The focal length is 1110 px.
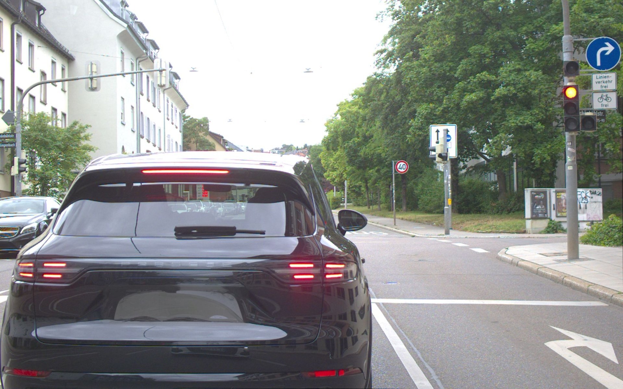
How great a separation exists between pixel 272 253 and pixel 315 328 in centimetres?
41

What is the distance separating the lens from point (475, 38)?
1739 inches

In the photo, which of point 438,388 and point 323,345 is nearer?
point 323,345

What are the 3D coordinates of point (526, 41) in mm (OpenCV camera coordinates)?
(8239, -5640, 42274)

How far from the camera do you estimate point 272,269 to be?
5.32 m

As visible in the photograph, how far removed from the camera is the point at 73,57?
6697 cm

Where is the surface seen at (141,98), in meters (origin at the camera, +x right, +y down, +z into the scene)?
(-11.24, -6.15, 74.36)

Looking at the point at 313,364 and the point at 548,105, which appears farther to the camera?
the point at 548,105

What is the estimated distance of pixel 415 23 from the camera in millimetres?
54266

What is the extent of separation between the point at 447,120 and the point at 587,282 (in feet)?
90.5

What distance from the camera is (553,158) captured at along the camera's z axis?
40.4m

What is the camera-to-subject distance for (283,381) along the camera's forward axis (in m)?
5.29

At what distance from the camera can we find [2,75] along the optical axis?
2011 inches

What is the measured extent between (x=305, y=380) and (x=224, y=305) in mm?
544

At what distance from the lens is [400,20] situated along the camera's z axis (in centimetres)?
5429

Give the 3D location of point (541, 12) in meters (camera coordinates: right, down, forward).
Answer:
(9.02, -6.90, 43.26)

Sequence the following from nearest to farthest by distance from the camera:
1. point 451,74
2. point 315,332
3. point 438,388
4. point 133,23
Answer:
point 315,332 < point 438,388 < point 451,74 < point 133,23

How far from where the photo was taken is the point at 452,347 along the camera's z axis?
1020 centimetres

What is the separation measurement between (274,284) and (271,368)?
396 mm

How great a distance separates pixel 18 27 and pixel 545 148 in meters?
27.0

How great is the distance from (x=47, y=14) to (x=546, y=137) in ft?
111

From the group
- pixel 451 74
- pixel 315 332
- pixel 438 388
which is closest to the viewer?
pixel 315 332
